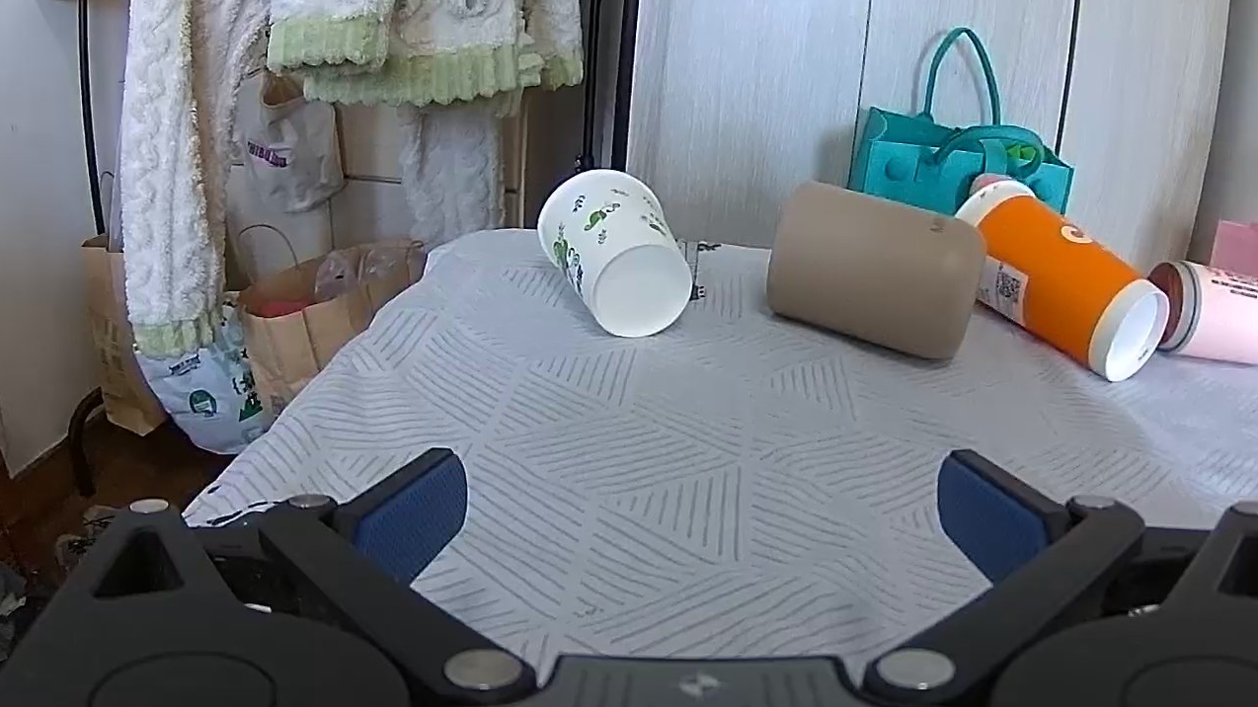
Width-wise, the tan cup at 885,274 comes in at 7 centimetres.
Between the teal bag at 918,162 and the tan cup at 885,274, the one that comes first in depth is the tan cup.
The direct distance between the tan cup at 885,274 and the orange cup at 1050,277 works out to 12 centimetres.
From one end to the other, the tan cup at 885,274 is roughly 11 centimetres.
